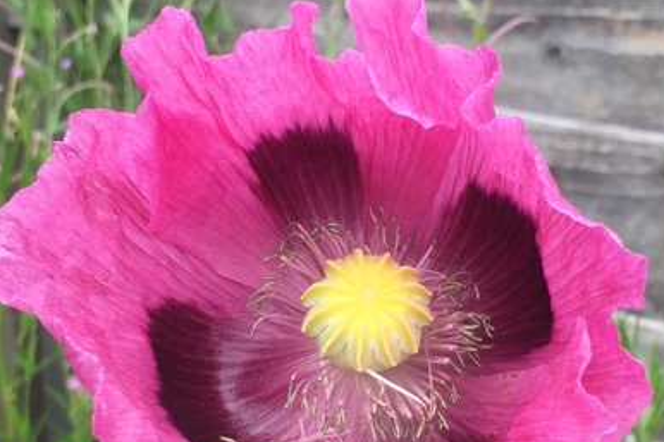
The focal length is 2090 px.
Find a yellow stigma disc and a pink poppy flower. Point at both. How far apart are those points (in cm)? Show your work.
Yellow stigma disc: pixel (367, 312), depth: about 32.5 cm
Pink poppy flower: pixel (325, 308), depth: about 32.7 cm
Gap in the image plane: about 0.6 cm
Depth gap = 32.7 - 32.5 = 0.2 cm
Total distance = sqrt(gap in the image plane^2 + depth gap^2) = sqrt(0.6^2 + 0.2^2) = 0.6 cm
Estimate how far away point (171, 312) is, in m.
0.33
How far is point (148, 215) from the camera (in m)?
0.32
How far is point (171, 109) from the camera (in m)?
0.31
